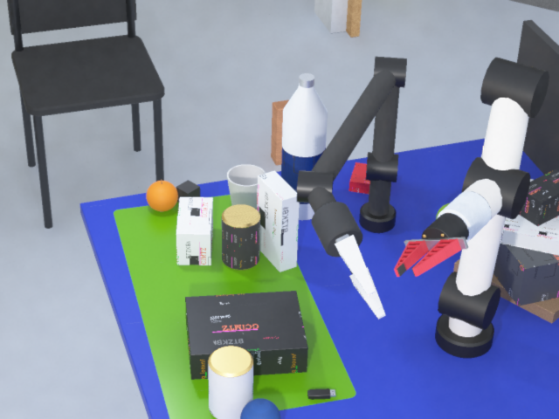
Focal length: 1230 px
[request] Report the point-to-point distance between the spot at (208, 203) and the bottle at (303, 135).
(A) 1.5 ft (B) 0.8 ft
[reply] B
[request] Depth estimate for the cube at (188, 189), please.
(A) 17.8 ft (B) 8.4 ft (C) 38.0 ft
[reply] B
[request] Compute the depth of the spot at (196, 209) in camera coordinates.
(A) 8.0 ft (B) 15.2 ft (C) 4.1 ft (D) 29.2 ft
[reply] A
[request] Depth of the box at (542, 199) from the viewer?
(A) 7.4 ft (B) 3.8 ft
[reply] A
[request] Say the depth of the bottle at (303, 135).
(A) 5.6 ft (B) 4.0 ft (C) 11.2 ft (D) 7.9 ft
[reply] D
